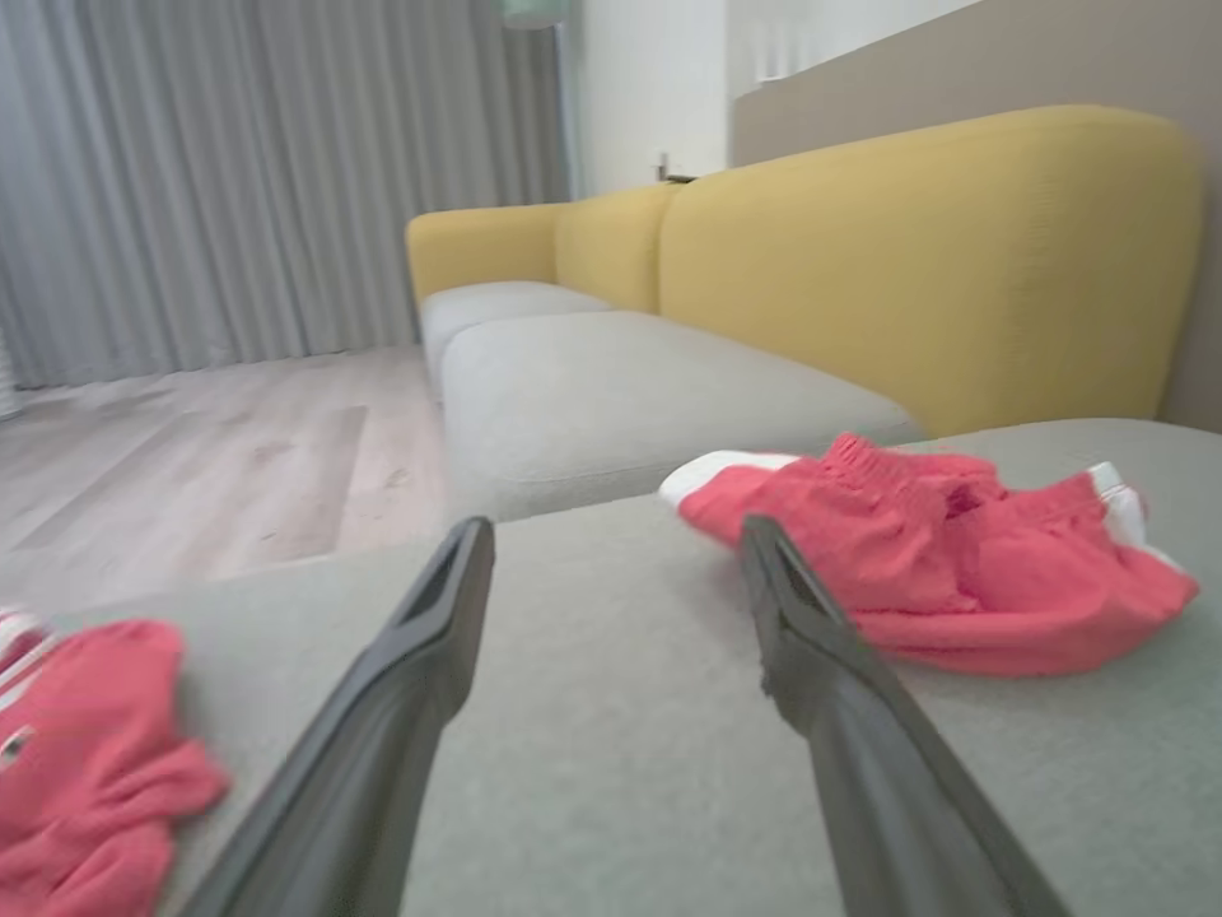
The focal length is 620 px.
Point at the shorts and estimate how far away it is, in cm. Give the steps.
Pixel: (943, 586)
Edges: (697, 531), (1195, 584)
Apparent span = sqrt((1195 - 697)**2 + (584 - 531)**2) = 501 px
Real span ~ 21.6 cm
Depth = focal length * real span / apparent span = 620 * 21.6 / 501 = 26.7 cm
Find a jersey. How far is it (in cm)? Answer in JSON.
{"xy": [13, 750], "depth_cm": 20.7}
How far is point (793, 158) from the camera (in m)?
1.144
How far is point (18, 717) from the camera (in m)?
0.219
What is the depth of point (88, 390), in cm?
288.4
